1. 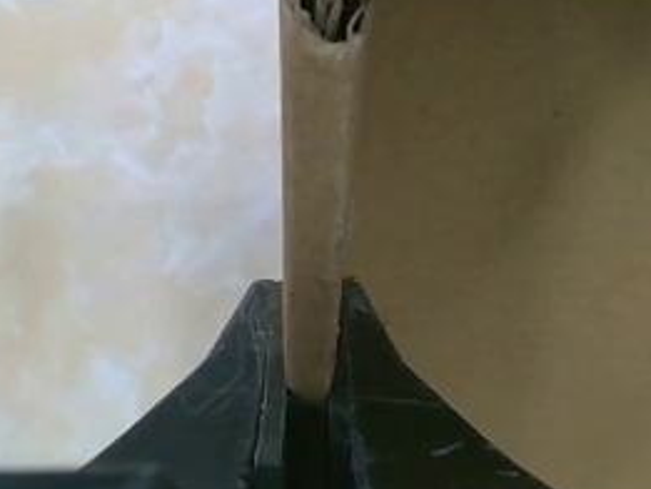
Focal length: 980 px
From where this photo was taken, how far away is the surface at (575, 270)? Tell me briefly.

180 mm or so.

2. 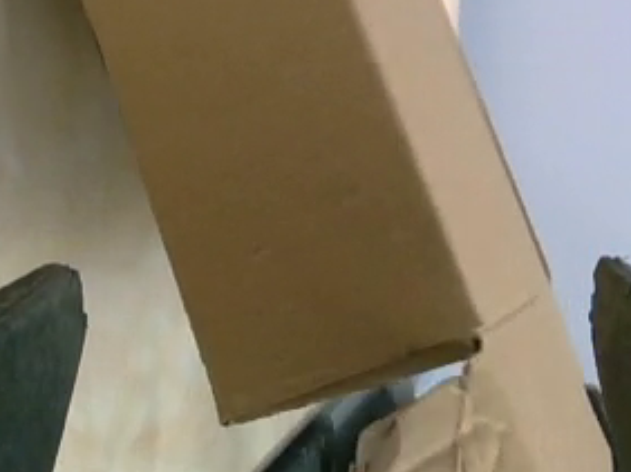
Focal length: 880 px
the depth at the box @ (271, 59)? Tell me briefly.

196 mm or so.

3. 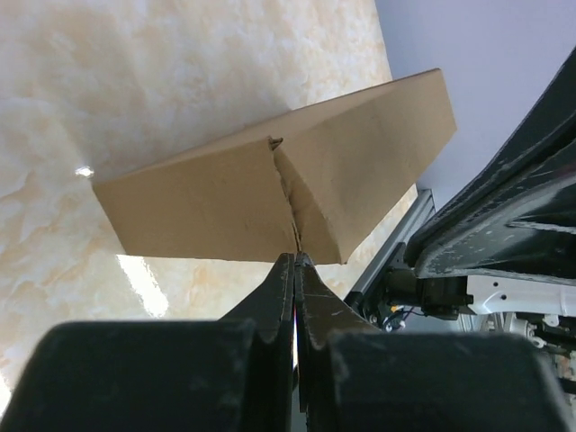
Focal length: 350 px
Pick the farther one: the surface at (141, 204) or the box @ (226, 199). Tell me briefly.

Farther: the surface at (141, 204)

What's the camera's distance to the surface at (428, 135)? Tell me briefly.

254 mm or so.

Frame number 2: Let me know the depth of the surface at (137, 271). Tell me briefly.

Looks like 324 mm.

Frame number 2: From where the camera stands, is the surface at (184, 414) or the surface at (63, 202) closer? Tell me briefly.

The surface at (63, 202), I think.

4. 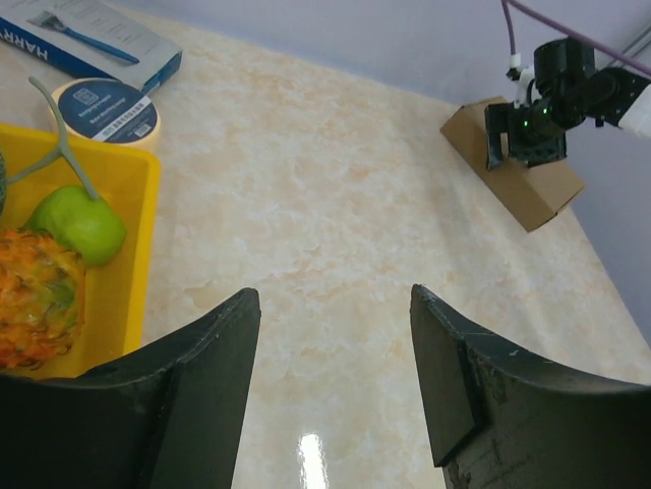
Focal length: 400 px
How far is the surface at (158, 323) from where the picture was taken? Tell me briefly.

377 mm from the camera.

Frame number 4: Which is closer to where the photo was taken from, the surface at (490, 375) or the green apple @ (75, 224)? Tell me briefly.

The closer one is the surface at (490, 375).

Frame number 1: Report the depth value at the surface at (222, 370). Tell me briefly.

About 107 mm.

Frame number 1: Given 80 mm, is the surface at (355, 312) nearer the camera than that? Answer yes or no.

no

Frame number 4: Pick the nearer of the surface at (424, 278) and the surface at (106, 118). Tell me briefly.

It's the surface at (106, 118).

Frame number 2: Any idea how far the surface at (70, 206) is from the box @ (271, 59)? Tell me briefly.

It comes to 114 mm.

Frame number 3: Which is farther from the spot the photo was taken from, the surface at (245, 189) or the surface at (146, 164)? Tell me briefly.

The surface at (146, 164) is more distant.

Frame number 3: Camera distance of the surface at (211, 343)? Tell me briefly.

Somewhere near 33 mm.

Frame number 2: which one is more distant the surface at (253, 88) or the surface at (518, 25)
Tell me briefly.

The surface at (518, 25), by depth.

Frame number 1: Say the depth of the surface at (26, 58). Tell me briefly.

Roughly 311 mm from the viewpoint.

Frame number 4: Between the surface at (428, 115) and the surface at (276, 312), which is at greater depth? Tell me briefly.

My answer is the surface at (428, 115).

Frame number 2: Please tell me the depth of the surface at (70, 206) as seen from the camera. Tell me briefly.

Looks like 281 mm.

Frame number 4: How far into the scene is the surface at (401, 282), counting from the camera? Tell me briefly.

536 mm.

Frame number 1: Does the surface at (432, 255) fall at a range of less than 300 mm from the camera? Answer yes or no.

yes

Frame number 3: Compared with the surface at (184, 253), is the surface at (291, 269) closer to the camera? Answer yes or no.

yes

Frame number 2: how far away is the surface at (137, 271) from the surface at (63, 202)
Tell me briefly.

They're about 55 mm apart.

